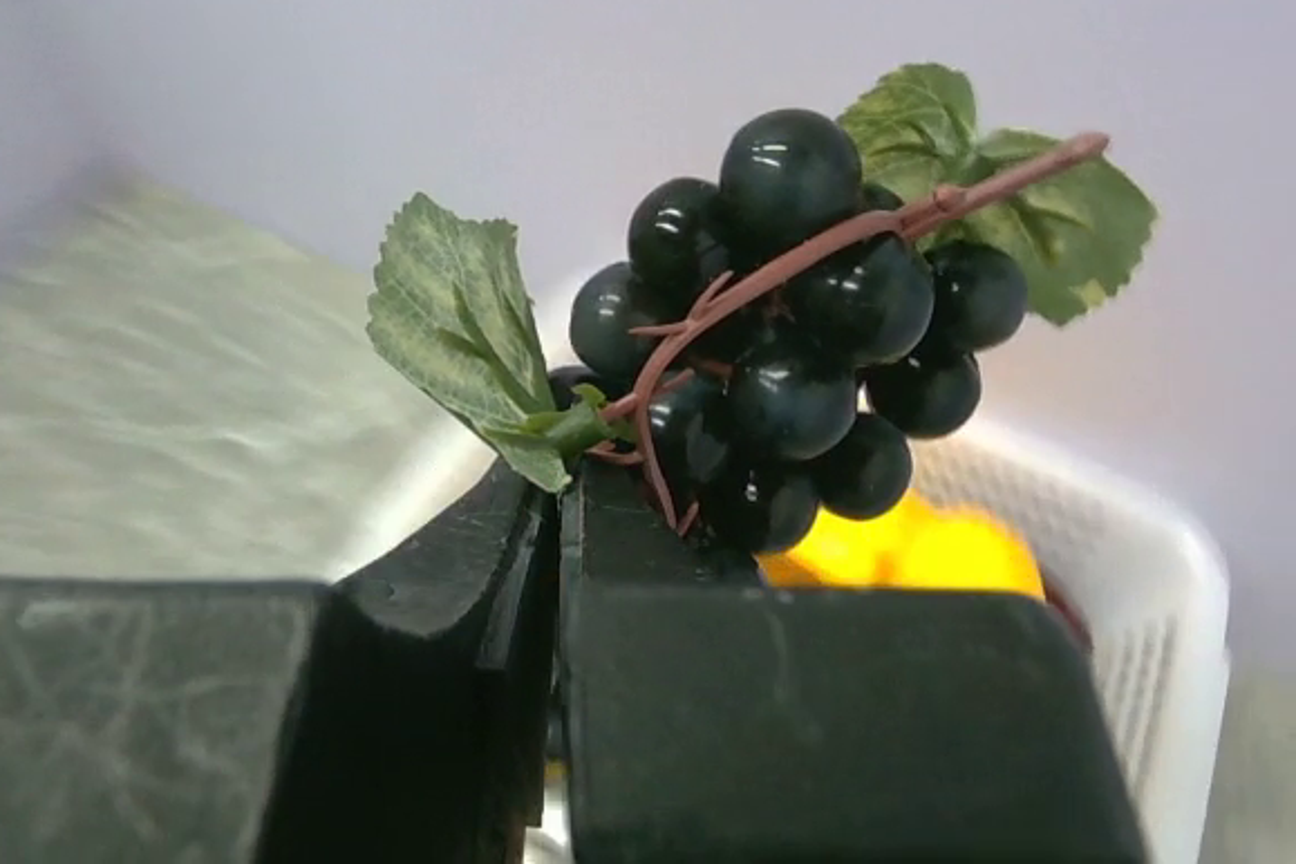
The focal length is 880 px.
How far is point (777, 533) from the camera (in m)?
0.129
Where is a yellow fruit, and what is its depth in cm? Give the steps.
Position in the image: (965, 549)
Opposite edges: (908, 545), (1033, 556)
Size in the image = sqrt((1033 - 908)**2 + (556 - 545)**2) = 125 px
Physical size ~ 5.1 cm
Depth = focal length * physical size / size in the image = 880 * 5.1 / 125 = 35.9 cm
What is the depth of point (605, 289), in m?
0.134
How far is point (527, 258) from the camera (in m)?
0.540
